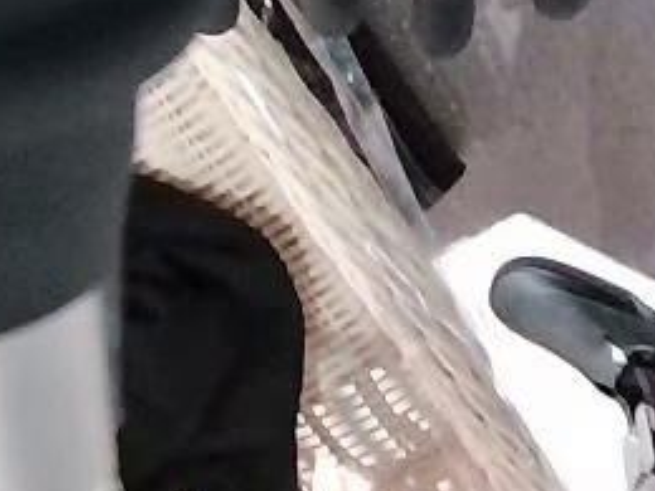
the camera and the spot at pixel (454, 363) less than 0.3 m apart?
Yep.

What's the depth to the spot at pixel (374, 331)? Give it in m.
0.303

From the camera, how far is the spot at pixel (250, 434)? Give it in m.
0.285

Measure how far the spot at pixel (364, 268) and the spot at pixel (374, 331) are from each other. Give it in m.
0.089

